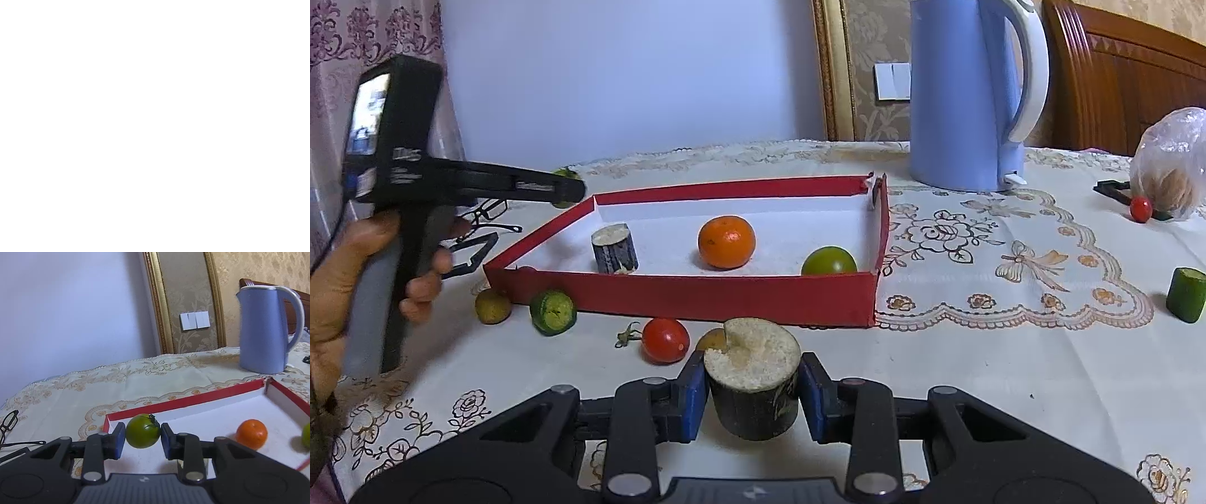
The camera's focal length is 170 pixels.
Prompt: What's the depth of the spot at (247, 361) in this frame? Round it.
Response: 43 cm

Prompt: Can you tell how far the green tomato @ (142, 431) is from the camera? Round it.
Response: 14 cm

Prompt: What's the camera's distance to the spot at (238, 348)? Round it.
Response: 64 cm

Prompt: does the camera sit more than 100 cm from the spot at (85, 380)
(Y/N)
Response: N

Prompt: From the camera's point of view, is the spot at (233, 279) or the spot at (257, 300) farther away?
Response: The spot at (233, 279)

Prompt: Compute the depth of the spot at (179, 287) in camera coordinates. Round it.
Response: 82 cm

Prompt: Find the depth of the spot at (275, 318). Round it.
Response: 35 cm

